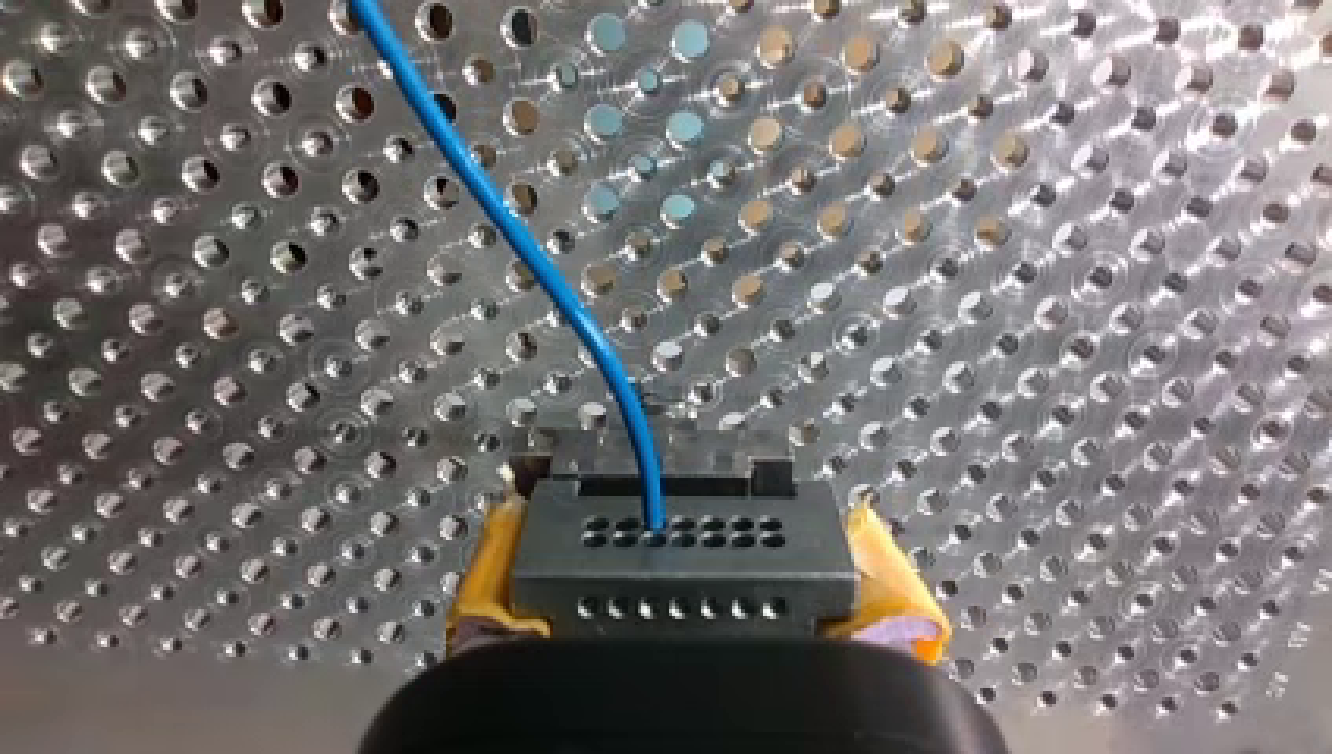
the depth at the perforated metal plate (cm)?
25.0 cm
